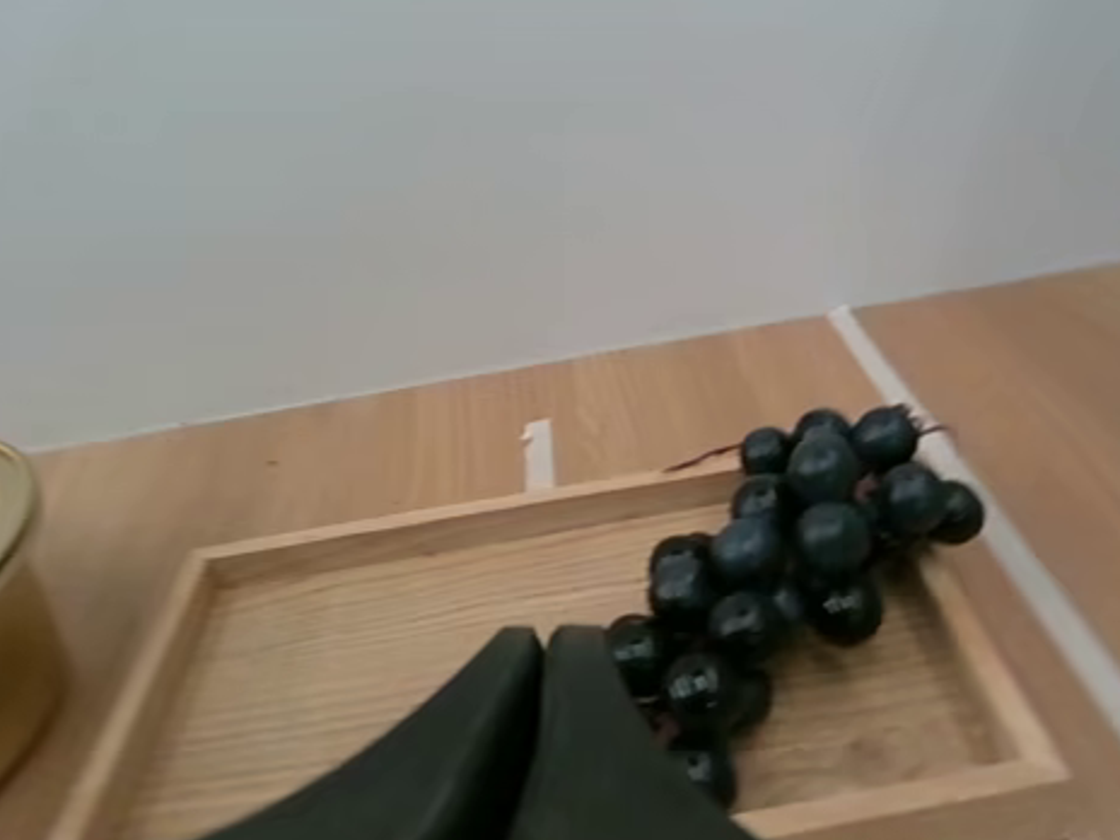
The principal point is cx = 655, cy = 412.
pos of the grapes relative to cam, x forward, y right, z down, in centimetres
(25.9, 4.2, 3.1)

